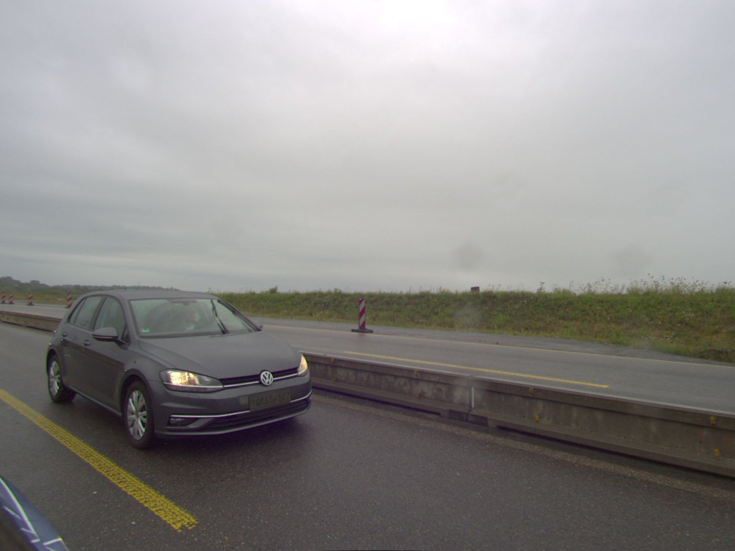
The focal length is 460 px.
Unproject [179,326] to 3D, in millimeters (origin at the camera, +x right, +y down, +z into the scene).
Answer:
(-2660, 704, 6565)

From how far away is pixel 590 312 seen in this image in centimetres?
1945

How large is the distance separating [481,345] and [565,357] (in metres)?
2.77

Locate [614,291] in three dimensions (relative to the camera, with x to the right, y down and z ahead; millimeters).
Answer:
(12016, 747, 22011)

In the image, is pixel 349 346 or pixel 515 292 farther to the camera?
pixel 515 292

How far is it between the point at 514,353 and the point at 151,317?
316 inches

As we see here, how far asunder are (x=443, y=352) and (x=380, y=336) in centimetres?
420

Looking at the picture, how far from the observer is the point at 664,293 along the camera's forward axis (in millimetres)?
19328

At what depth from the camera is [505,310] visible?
72.3 ft

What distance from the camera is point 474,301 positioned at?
78.5ft

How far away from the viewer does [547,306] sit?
830 inches

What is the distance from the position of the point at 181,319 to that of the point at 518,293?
62.4 feet

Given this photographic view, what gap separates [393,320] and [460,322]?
4.54 m

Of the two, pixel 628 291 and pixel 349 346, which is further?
pixel 628 291

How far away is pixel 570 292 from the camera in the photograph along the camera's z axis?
23.3 m

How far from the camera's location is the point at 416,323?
23.5m

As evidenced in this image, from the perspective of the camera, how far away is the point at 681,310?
17137mm

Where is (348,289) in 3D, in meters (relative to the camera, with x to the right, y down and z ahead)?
(-1.44, 1.05, 34.85)

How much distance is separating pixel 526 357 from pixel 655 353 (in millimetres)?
3460

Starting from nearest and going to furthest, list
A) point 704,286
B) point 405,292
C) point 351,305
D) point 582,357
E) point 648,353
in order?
point 582,357 → point 648,353 → point 704,286 → point 351,305 → point 405,292

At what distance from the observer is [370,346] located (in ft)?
40.8

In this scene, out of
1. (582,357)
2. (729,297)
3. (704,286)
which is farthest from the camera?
(704,286)

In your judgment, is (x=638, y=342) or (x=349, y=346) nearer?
(x=349, y=346)
